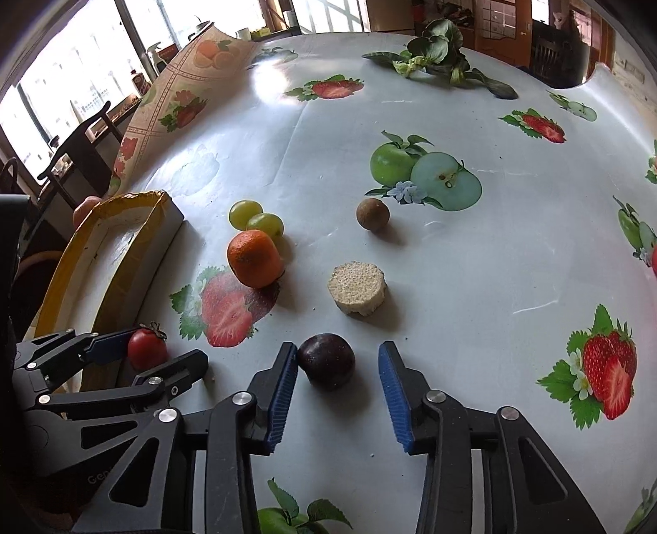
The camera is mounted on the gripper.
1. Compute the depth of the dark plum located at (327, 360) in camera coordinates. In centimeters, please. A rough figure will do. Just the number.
11
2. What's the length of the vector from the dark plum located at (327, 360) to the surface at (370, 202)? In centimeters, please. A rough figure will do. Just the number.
10
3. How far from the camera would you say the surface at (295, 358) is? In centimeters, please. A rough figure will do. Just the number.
11
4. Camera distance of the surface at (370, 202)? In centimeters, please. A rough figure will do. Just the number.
16
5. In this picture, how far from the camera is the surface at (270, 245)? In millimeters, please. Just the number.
146
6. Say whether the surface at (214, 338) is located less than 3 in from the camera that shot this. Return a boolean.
false
